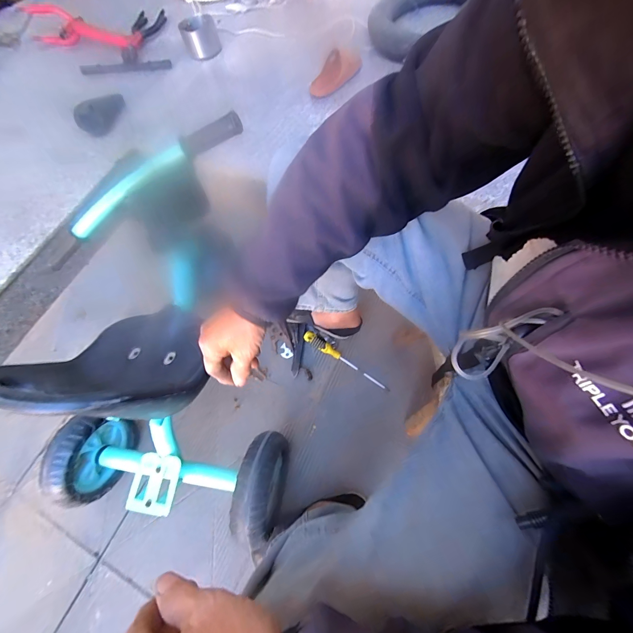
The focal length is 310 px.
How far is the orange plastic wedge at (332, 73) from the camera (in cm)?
104.4
